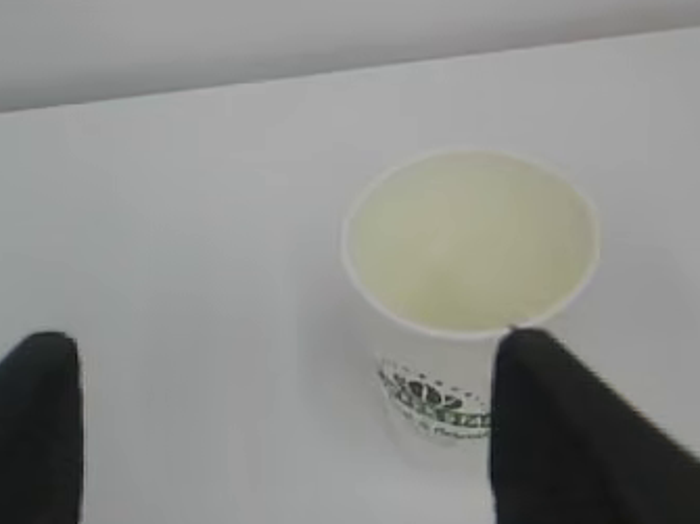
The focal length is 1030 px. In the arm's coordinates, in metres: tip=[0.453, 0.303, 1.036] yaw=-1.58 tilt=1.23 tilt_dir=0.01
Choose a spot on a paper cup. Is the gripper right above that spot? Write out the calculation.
Paper cup: pixel (464, 266)
Where the gripper would land: below the picture
Offset right in the picture ≈ 0.064 m
Offset up in the picture ≈ 0.225 m
Picture right, in the arm's axes = (cos(yaw), sin(yaw)) = (cos(-1.58), sin(-1.58)) = (-0.009, -1.000)
Picture up, in the arm's axes = (-sin(yaw), cos(yaw)) = (1.000, -0.009)
Move = offset right * picture right + offset up * picture up = 0.064 * (-0.009, -1.000) + 0.225 * (1.000, -0.009) = (0.224, -0.066) m
New position = tip + move = (0.453, 0.303) + (0.224, -0.066) = (0.677, 0.237) m
Distance to move = sqrt(0.224^2 + (-0.066)^2) = 0.234 m
Lined up (within 0.02 m)? 0.234 >= 0.02, so no
